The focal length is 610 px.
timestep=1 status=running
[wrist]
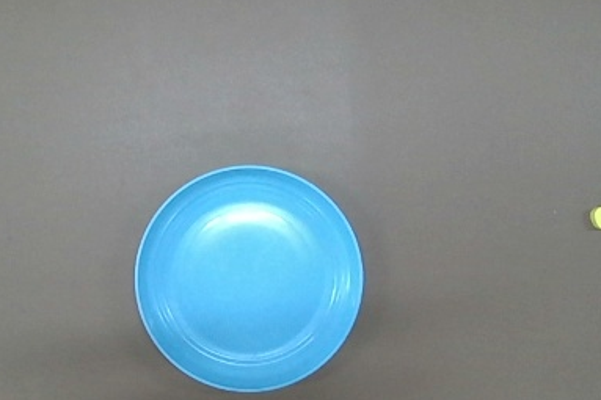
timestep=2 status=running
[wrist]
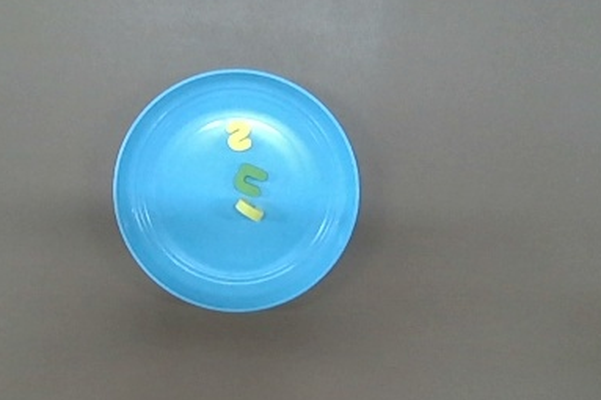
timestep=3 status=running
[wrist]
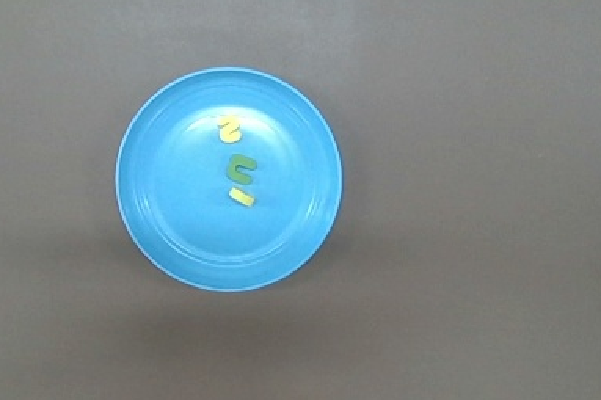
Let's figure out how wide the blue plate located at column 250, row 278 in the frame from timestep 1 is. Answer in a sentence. The blue plate located at column 250, row 278 in the frame from timestep 1 measures 199 mm across.
